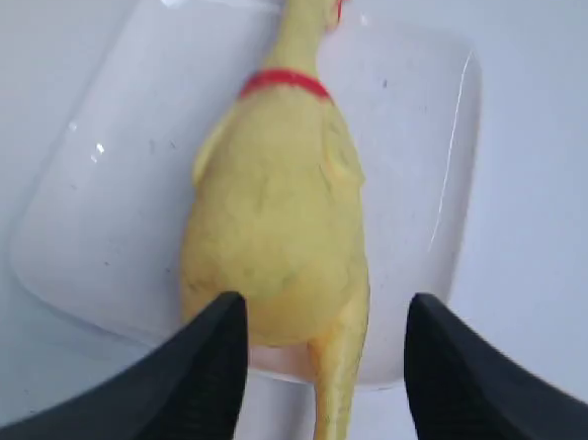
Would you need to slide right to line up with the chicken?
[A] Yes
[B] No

[B] No

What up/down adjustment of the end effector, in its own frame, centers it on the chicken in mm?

Up: 5 mm.

